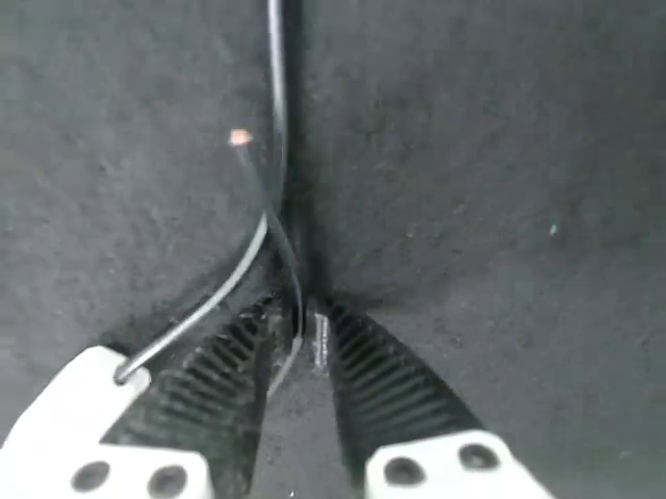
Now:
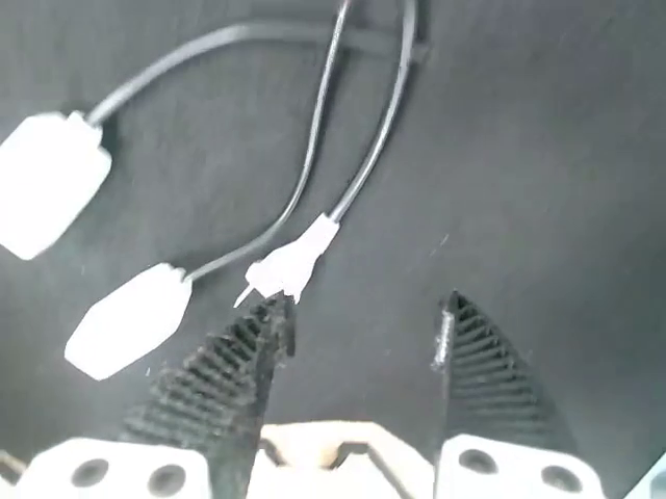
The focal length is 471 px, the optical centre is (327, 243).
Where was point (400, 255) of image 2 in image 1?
[481, 278]
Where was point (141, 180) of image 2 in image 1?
[31, 219]
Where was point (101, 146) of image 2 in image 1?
out of view
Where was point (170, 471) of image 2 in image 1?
on the gripper
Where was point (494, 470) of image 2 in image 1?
on the gripper
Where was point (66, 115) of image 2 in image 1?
out of view
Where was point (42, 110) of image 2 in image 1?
out of view
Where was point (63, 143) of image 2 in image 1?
out of view
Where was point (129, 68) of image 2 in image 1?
out of view
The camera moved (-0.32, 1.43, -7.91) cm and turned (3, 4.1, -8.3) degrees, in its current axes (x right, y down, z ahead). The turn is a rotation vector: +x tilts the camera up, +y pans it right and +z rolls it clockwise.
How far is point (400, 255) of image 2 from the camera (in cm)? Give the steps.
Same point in image 1: (481, 278)
Lens distortion: small
With the camera's turn undone = (481, 278) rotated by (-3, -4.1, 8.3) degrees = (437, 321)
Disparity in y = 321 - 255 = 66 px
Pixels from centre = 321 - 243 = 78 px
Depth = (focal length * move down - pixels from centre * move ahead) / disparity = (471 * 1.43 - 78 * (-7.91)) / 66 = (673.53 - (-616.98)) / 66 = 1290.51 / 66 = 19.6 cm
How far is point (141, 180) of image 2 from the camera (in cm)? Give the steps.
Same point in image 1: (31, 219)
Lens distortion: small
With the camera's turn undone = (31, 219) rotated by (-3, -4.1, 8.3) degrees = (-12, 196)
Disparity in x = -12 - 141 = -153 px
Pixels from centre = -12 - 327 = -339 px
Depth = (focal length * move right - pixels from centre * move ahead) / disparity = (471 * (-0.32) - (-339) * (-7.91)) / (-153) = (-150.72 - 2681.49) / (-153) = -2832.21 / (-153) = 18.5 cm
